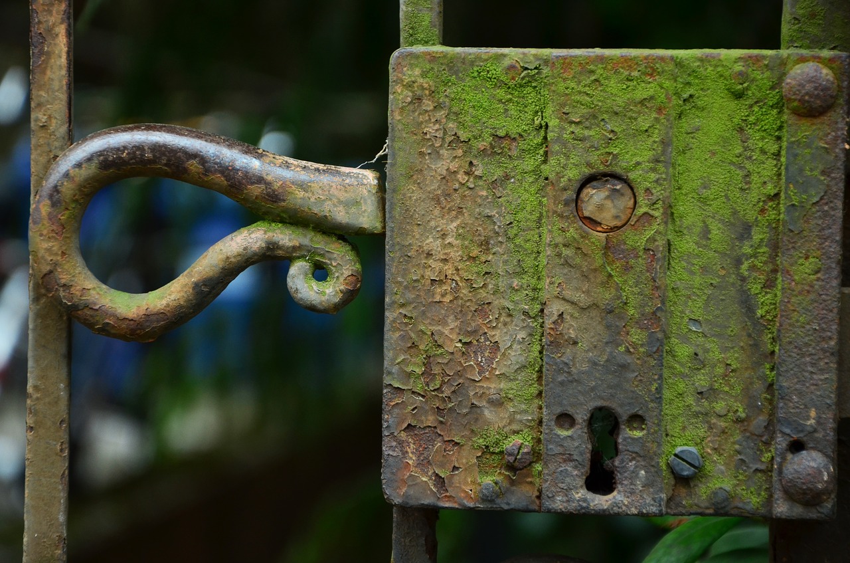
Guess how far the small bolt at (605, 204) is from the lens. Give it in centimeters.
38.2

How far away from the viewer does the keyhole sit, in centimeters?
39.8

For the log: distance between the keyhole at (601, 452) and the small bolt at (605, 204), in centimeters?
8.5

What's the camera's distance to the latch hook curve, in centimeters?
40.3

